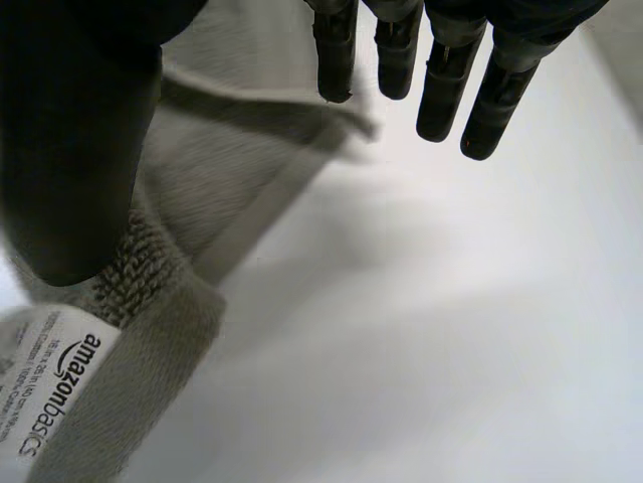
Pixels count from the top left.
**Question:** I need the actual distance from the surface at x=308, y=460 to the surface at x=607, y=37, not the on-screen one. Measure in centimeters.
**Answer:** roughly 72.5 centimetres

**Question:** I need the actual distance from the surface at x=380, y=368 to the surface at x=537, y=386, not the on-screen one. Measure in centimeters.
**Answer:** roughly 14.3 centimetres

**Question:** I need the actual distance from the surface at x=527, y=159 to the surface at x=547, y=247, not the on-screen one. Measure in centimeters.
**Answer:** roughly 10.5 centimetres

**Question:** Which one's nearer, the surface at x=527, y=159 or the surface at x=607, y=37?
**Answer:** I'd say the surface at x=527, y=159.

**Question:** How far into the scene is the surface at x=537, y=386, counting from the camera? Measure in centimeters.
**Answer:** It's 32.1 centimetres away.

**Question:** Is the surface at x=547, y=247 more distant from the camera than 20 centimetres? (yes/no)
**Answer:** Yes

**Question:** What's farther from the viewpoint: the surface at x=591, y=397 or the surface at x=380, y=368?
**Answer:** My answer is the surface at x=591, y=397.

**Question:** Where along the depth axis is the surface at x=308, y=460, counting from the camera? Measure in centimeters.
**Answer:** 24.7 centimetres or so.

